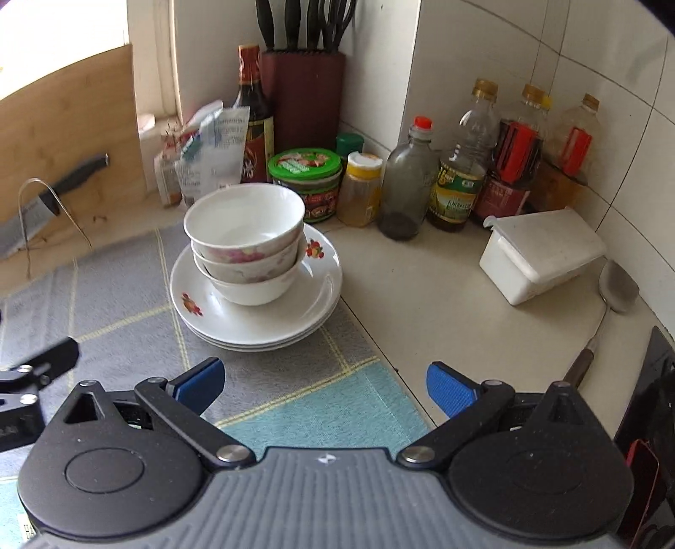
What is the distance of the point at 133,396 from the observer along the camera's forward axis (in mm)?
80

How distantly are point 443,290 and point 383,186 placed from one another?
0.159 m

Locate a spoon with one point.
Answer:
[611,295]

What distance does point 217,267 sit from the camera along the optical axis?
10.07 inches

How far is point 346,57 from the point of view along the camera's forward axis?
39.2 centimetres

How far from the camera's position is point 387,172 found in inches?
15.14

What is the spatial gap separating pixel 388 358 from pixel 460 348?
8.7cm

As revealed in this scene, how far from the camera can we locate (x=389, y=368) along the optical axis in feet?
0.983

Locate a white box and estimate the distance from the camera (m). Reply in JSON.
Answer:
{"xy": [539, 253], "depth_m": 0.331}

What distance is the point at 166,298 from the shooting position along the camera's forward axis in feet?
1.102

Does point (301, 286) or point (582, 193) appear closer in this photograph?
point (301, 286)

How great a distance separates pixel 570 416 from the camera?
0.063 meters

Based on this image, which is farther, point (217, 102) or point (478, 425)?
point (217, 102)

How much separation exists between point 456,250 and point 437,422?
0.264m

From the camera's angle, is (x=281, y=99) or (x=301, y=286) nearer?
(x=301, y=286)

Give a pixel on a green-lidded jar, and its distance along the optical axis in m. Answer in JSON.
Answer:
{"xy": [304, 181], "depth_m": 0.388}

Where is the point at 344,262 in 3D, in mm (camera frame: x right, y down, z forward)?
(21, -35, 396)

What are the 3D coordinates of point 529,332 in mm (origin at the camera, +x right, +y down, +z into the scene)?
(259, 54, 339)

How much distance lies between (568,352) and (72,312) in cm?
64.9

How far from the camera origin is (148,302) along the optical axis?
0.330 metres
